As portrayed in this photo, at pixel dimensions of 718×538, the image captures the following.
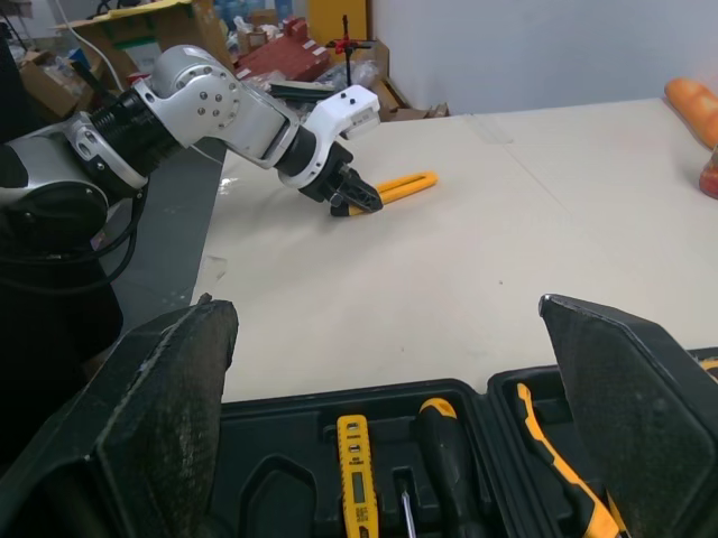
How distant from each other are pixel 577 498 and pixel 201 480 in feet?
0.699

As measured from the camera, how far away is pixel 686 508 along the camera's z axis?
5.9 cm

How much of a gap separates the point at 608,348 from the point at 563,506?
0.619 ft

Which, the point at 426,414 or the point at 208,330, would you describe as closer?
the point at 208,330

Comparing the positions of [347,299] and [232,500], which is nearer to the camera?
[232,500]

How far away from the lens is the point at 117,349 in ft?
0.219

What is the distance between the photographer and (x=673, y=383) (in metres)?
0.061

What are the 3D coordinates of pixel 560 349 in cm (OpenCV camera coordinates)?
(4.3, 1.7, 9.3)

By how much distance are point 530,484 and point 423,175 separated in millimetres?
373

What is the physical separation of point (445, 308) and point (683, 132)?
51.1cm

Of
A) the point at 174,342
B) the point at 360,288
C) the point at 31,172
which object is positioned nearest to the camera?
the point at 174,342

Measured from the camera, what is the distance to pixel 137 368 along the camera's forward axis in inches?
2.49

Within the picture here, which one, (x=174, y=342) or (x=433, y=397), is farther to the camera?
(x=433, y=397)

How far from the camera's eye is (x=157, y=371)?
2.50 inches

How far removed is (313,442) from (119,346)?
0.214m

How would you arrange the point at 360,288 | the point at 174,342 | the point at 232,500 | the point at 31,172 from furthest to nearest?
the point at 360,288
the point at 31,172
the point at 232,500
the point at 174,342

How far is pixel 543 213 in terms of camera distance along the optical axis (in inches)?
18.46

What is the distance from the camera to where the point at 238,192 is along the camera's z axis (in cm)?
53.9

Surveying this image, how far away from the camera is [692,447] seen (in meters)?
0.057

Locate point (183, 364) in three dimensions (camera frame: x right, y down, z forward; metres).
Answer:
(-0.028, 0.015, 0.069)

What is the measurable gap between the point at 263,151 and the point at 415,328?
21.3 centimetres

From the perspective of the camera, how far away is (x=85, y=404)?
0.058 m

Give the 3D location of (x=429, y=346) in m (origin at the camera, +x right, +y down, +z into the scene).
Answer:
(0.052, 0.058, 0.331)
